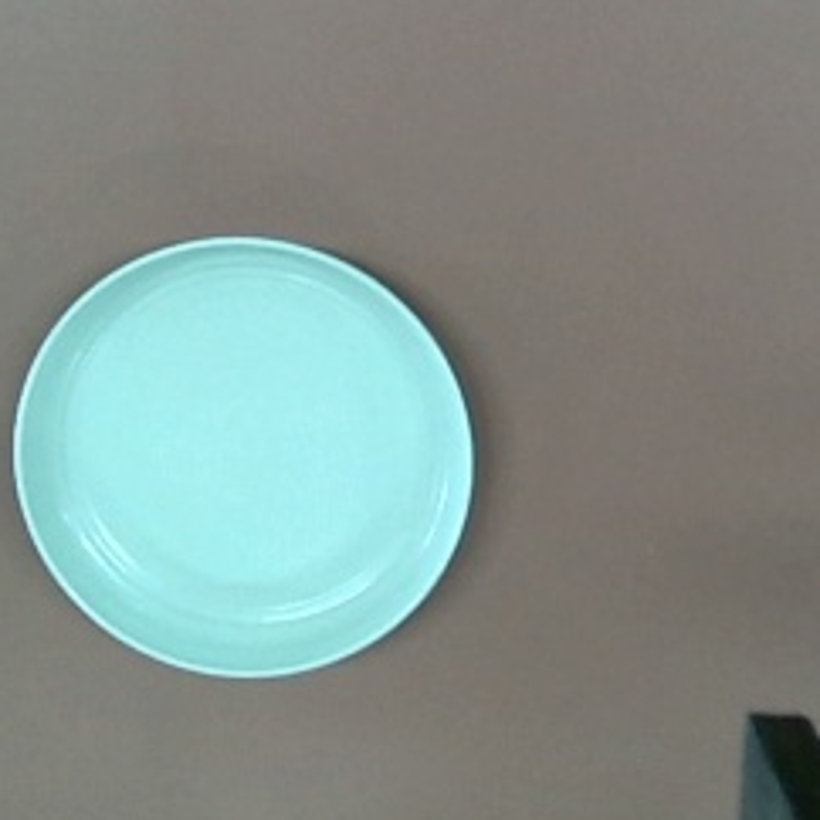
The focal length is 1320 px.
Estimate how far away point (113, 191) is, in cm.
57.3
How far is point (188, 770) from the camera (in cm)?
61.9
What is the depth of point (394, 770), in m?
0.617
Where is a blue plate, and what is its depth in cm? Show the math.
Location: (238, 455)
Opposite edges: (15, 457), (472, 457)
Span in pixels = 472 - 15 = 457 px
Physical span ~ 19.9 cm
Distance = focal length * physical span / span in pixels = 1320 * 19.9 / 457 = 57.5 cm
